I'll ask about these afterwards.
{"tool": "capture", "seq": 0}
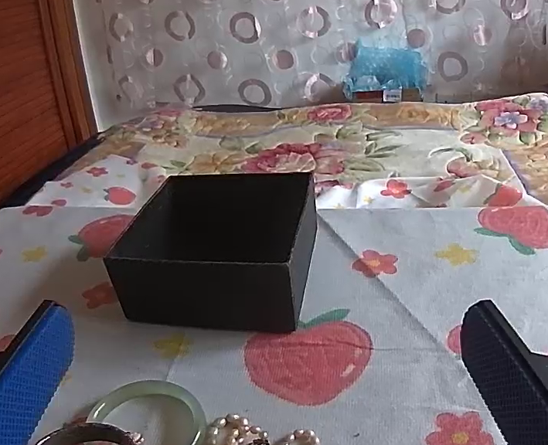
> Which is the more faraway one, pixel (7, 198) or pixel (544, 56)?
Pixel (544, 56), by depth.
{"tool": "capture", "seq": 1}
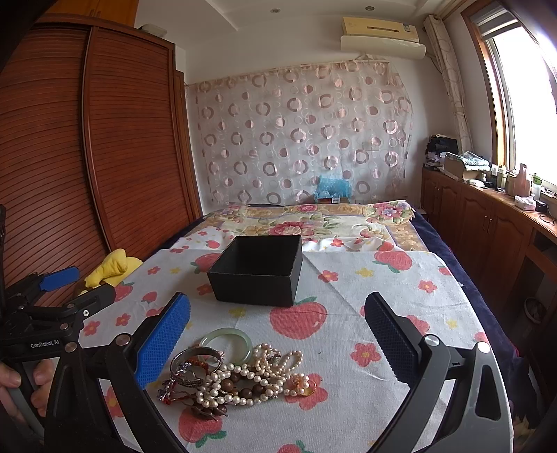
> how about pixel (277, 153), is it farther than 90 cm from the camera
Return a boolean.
true
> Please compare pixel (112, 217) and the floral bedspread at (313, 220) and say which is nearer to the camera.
Looks like pixel (112, 217).
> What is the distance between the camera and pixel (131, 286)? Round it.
The depth is 38 cm.
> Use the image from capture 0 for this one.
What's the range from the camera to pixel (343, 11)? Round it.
About 198 cm from the camera.
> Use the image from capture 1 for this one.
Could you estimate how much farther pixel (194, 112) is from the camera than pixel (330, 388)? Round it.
183 cm more distance.
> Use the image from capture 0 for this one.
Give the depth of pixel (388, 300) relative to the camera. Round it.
32 cm or so.
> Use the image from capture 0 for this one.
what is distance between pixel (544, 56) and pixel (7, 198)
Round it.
Best guess: 219 cm.
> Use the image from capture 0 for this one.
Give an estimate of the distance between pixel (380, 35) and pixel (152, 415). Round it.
That's roughly 207 cm.
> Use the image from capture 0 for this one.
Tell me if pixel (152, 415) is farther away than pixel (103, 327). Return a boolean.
false
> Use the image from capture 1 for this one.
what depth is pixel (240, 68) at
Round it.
Its depth is about 176 cm.
